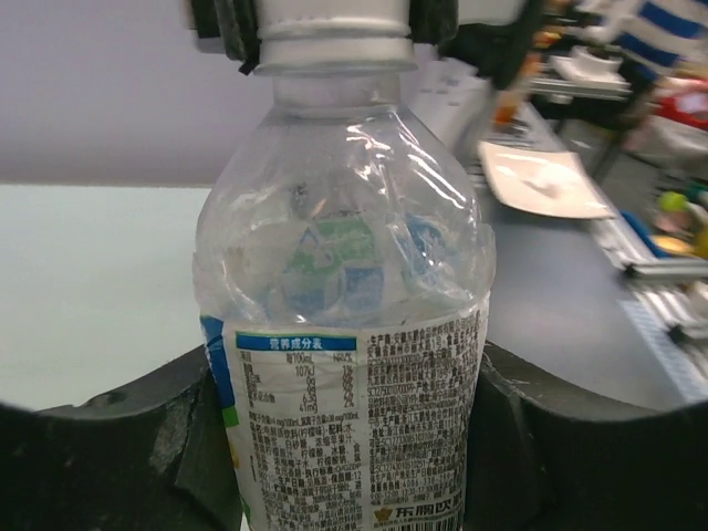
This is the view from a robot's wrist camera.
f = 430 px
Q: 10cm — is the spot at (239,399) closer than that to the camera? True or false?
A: true
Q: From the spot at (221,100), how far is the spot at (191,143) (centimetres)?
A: 9.6cm
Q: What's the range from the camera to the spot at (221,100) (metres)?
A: 0.685m
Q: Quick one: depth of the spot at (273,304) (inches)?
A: 3.2in
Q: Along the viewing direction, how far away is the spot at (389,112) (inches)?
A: 3.5in
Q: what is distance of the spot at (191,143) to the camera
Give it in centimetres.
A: 72.9cm
